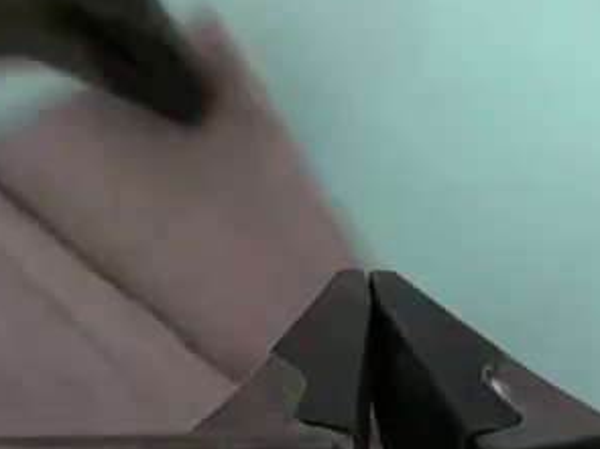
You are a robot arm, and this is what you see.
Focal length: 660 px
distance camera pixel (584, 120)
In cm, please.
20.6 centimeters.
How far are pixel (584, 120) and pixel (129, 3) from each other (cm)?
14.2 centimeters.
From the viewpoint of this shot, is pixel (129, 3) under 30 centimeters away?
Yes.
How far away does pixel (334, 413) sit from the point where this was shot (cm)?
6.3 centimeters.
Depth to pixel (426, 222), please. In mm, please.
204 millimeters.
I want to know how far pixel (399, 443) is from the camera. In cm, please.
8.4 centimeters.
